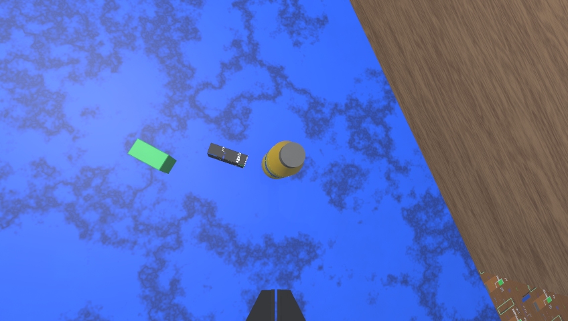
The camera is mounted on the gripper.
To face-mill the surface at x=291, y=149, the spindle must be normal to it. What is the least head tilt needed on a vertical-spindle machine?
About 0°.
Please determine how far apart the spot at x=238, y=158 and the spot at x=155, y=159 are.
About 10.6cm.
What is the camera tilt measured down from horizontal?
About 76°.
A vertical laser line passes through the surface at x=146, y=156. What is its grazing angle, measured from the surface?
About 90°.
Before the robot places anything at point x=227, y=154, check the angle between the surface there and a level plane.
About 1°.
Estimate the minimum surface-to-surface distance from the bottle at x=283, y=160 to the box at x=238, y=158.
About 2.4cm.
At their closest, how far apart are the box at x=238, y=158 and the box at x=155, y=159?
About 4.5cm.
